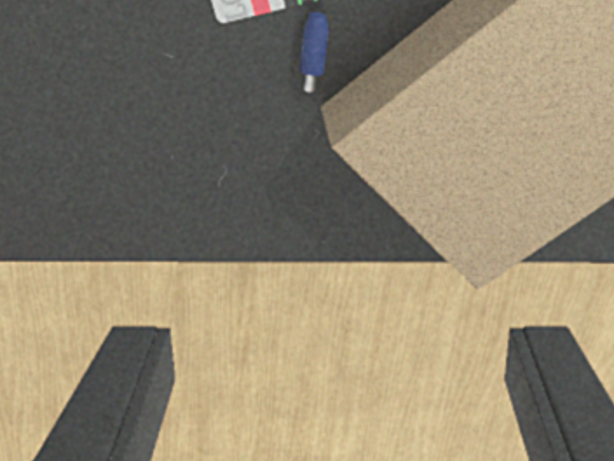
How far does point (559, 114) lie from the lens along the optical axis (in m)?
0.360

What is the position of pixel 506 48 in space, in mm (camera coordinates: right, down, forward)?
(90, -82, 336)

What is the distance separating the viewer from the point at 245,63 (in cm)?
37.3

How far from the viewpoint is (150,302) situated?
127.0 cm

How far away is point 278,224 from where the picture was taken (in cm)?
43.3

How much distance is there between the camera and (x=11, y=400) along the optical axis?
4.475ft

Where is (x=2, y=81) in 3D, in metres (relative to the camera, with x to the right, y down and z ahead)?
(-0.145, -0.071, 0.366)

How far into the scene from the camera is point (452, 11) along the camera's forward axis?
0.357 m

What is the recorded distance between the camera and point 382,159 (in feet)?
1.195

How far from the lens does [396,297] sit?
4.342 feet
